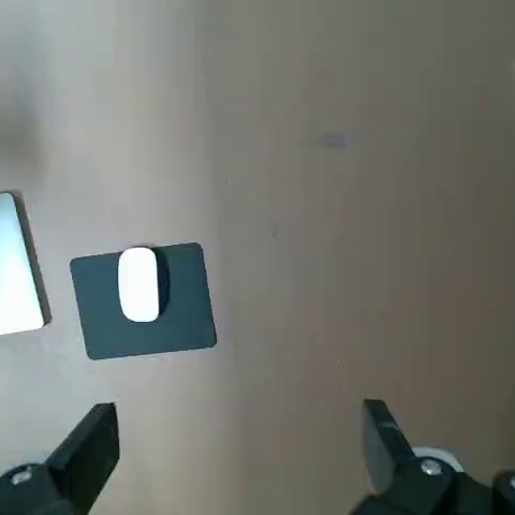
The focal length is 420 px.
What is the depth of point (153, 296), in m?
0.614
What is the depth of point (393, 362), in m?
0.624
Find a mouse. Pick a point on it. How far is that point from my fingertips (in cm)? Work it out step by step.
Where the fingertips would meet: pixel (243, 404), depth ~ 15.6 cm
Mouse: pixel (138, 283), depth ~ 61.2 cm
Forward = object depth - fingertip depth = 61.2 - 15.6 = 45.6 cm
Right of the fingertips ~ -17.9 cm
Down from the fingertips ~ -1.9 cm
Straight-line distance = sqrt(forward**2 + right**2 + down**2) = sqrt(45.6**2 + (-17.9)**2 + (-1.9)**2) = 49.0 cm
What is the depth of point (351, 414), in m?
0.639
